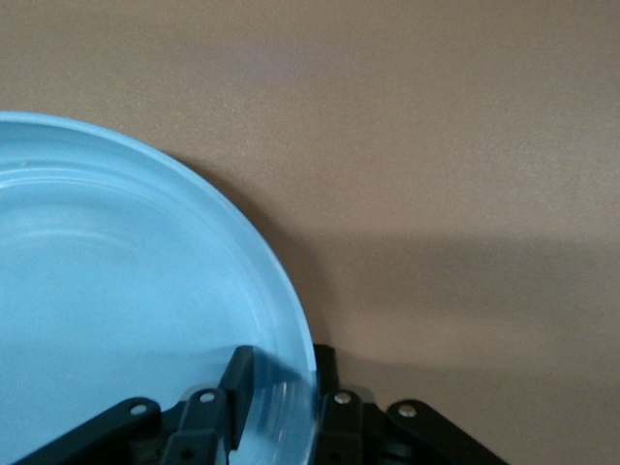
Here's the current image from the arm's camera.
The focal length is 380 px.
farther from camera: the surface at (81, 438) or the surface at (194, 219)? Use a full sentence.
Comparing how far the surface at (81, 438) and the surface at (194, 219) are from the camera, the farther is the surface at (194, 219).
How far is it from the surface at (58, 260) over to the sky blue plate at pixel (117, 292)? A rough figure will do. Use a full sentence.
The estimated distance from the sky blue plate at pixel (117, 292) to the surface at (58, 260) is 1in.
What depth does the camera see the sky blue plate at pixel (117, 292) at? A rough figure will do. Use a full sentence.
From where the picture was taken, the sky blue plate at pixel (117, 292) is about 6in away.
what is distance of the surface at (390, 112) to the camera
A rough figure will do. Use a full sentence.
The camera's distance to the surface at (390, 112) comes out to 6in.
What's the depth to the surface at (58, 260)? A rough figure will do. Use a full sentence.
The distance from the camera to the surface at (58, 260) is 6in.
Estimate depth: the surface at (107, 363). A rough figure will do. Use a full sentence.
From where the picture was taken, the surface at (107, 363) is about 6in away.
